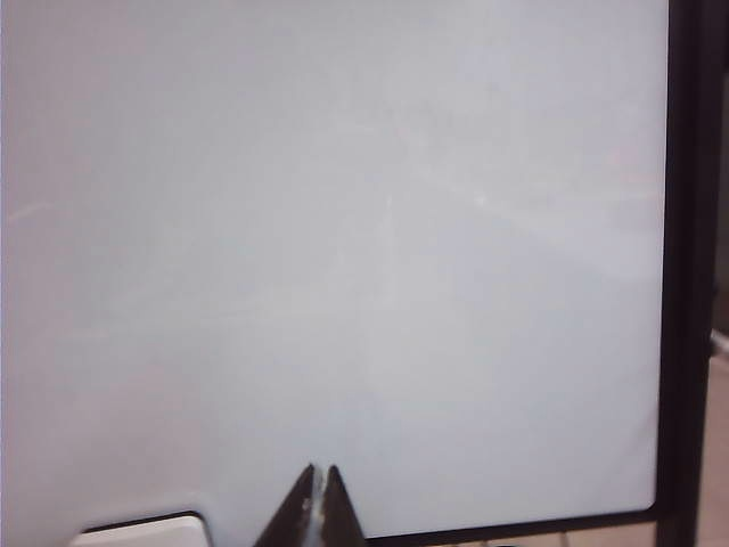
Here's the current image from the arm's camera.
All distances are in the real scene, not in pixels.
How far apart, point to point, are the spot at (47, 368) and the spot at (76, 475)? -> 11.1 centimetres
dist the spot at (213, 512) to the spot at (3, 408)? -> 21.7 centimetres
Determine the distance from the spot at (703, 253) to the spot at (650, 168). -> 8.4 centimetres
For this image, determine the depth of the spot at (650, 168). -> 43.2 centimetres
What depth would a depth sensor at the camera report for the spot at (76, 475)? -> 49.6 centimetres
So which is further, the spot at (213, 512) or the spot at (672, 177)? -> The spot at (213, 512)
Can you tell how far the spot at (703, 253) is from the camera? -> 43.4 centimetres
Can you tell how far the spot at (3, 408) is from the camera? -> 47.9 centimetres
